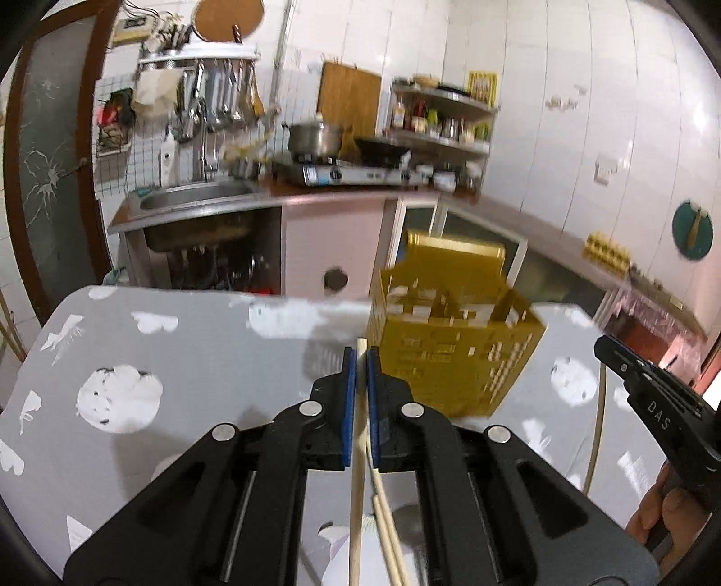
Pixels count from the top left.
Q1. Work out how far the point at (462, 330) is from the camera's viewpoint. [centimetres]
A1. ~20.1 centimetres

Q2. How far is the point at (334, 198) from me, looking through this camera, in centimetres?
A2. ~103.2 centimetres

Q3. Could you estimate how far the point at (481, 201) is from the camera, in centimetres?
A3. ~152.2 centimetres

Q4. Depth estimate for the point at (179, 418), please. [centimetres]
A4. ~20.7 centimetres

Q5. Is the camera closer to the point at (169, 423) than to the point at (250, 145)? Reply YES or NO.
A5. YES

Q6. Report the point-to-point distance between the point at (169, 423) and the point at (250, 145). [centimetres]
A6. ~136.2 centimetres

